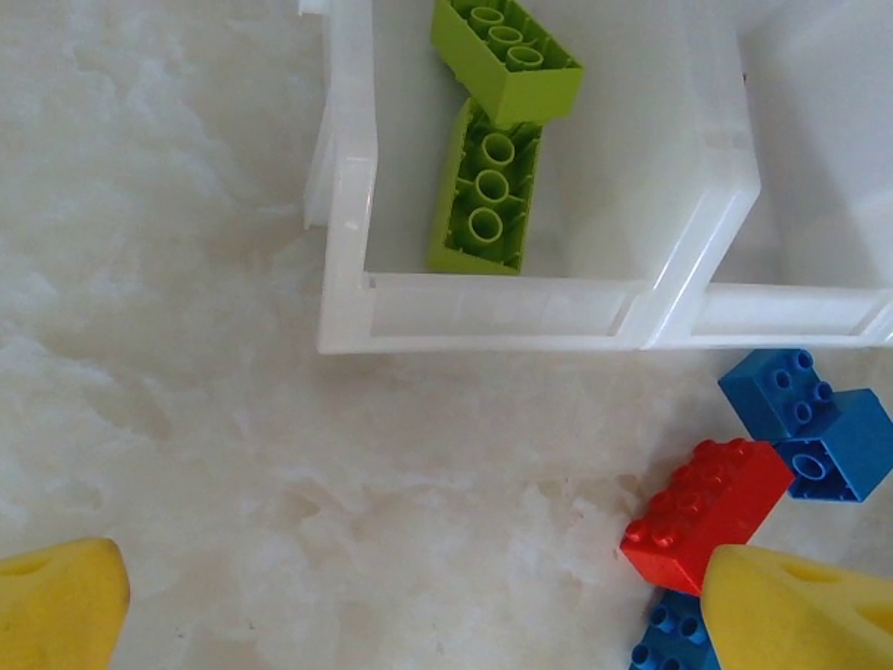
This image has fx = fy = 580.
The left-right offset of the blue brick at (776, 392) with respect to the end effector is 15.3 centimetres right.
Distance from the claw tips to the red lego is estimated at 16.7 centimetres.
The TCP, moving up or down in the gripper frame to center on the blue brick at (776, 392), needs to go 4.7 centimetres down.
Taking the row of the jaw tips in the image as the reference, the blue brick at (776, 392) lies above it.
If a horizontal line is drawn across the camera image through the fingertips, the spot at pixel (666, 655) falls below it.
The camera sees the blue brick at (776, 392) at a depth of 24.3 centimetres.
